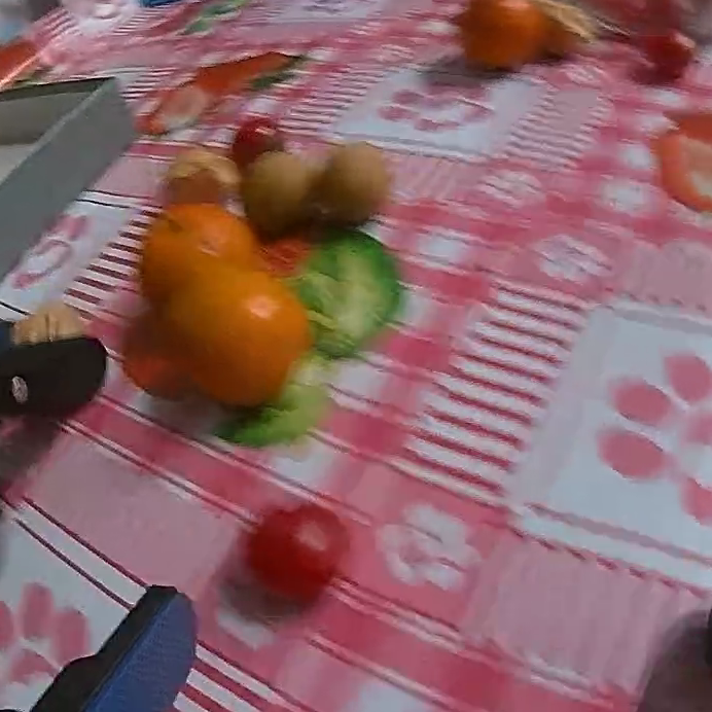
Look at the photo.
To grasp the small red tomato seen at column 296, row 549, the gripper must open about 19 millimeters.
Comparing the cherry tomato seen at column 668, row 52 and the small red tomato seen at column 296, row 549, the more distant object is the cherry tomato.
